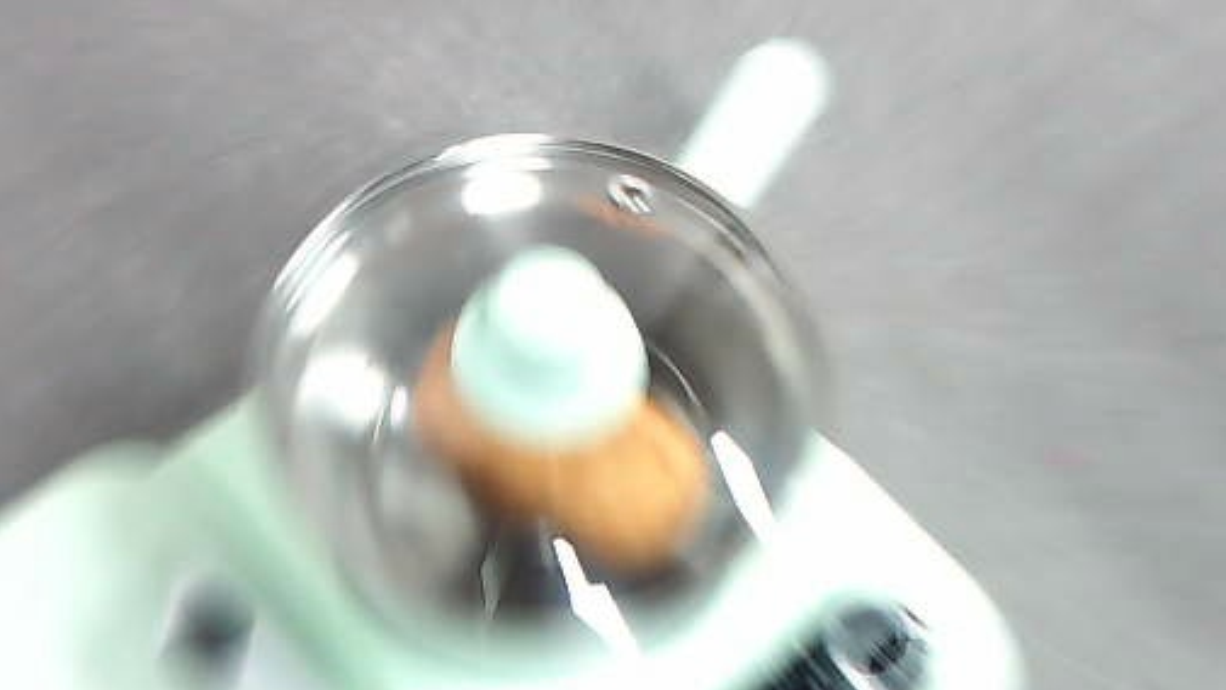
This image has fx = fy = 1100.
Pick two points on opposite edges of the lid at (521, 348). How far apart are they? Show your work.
Actual span ≈ 14.6 cm
Edge pixels: (428, 162), (660, 627)
Span in the image = √((660 - 428)² + (627 - 162)²) = 520 px
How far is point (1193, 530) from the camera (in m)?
0.455
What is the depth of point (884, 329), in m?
0.476
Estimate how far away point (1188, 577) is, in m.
0.449
